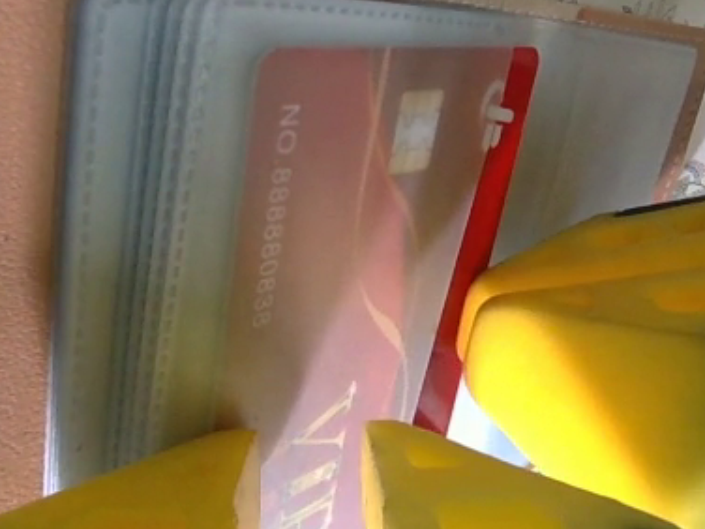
Point to the red card.
(347, 212)

Kindly provide the distance between pixel (169, 396) and pixel (274, 209). (Unit: mm)
24 millimeters

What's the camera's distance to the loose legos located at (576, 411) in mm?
The camera can't see the loose legos from here.

